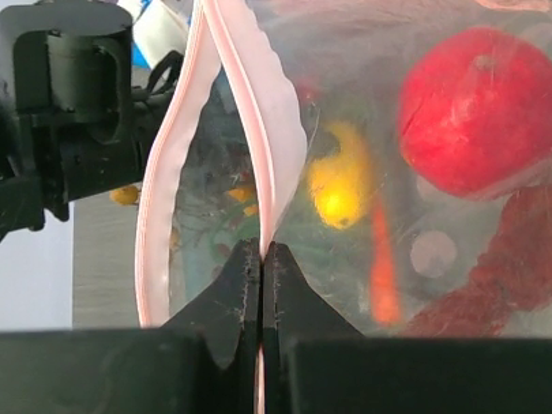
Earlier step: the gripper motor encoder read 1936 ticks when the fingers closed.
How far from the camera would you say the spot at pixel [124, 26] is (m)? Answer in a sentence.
The spot at pixel [124, 26] appears at a camera distance of 0.282 m.
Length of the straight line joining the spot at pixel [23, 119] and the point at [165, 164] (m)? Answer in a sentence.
The actual distance between the spot at pixel [23, 119] and the point at [165, 164] is close to 0.158 m.
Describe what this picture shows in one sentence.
A robot gripper pinches the pale pink edge of a clear plastic bag with colorful items, including a large round red one, seen through it, while another black robot arm is at the left.
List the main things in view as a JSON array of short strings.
["black gripper fingers", "black robot arm", "clear plastic bag with pale pink edging", "round red object", "yellow object", "long orange object", "dark red crinkled material"]
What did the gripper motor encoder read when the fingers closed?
It read 1936 ticks.
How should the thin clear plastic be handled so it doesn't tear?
Pinch the edge and pull gently.
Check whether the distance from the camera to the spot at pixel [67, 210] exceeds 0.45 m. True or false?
False
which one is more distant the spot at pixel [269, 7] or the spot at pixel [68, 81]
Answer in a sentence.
Of the two, the spot at pixel [269, 7] and the spot at pixel [68, 81], the farther is the spot at pixel [68, 81].
